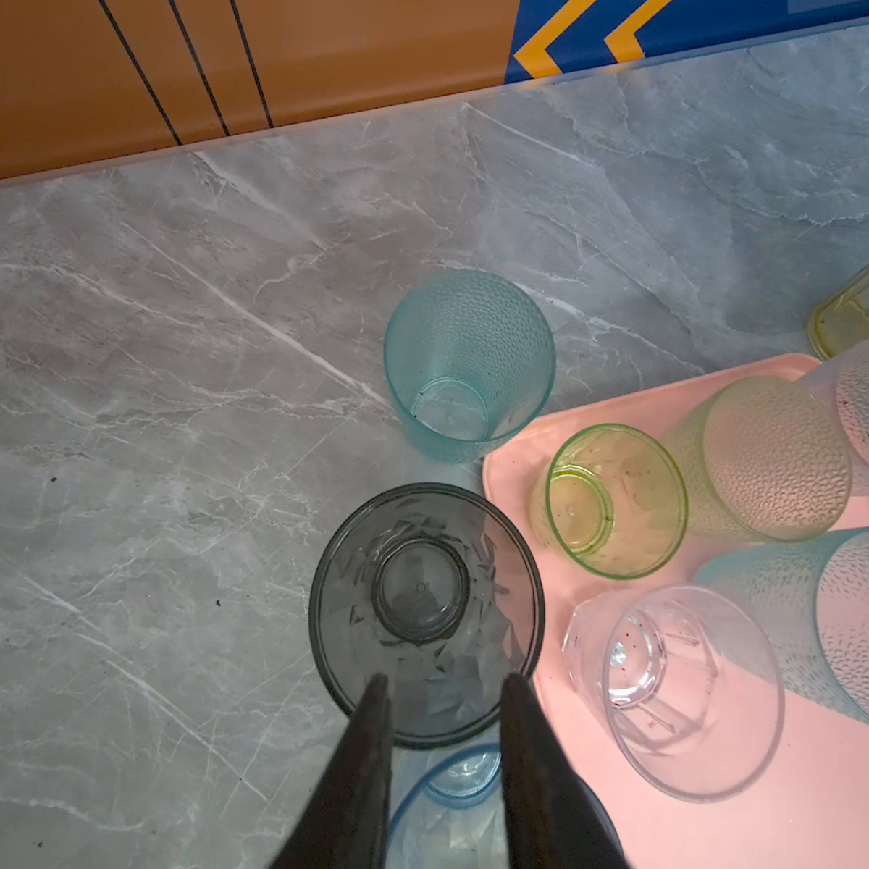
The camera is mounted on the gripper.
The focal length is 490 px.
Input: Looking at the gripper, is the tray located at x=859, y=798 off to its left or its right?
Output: Right
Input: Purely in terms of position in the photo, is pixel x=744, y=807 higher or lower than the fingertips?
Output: Lower
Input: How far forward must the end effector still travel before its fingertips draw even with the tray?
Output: 10.5 cm
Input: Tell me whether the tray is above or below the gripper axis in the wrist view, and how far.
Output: Down by 23.4 cm
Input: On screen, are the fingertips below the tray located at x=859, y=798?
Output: No
